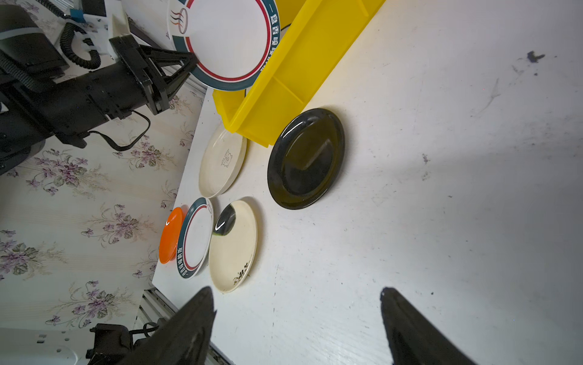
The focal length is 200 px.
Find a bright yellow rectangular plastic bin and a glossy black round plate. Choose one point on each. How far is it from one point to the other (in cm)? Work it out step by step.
Bright yellow rectangular plastic bin: pixel (329, 23), depth: about 28.8 cm
Glossy black round plate: pixel (306, 157), depth: about 32.2 cm
Offset across the image: about 17.6 cm
Depth offset = 32.2 - 28.8 = 3.4 cm
Total distance = sqrt(offset across the image^2 + depth offset^2) = sqrt(17.6^2 + 3.4^2) = 17.9 cm
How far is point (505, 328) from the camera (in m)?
0.14
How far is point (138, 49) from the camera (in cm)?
27.7
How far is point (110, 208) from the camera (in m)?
0.63
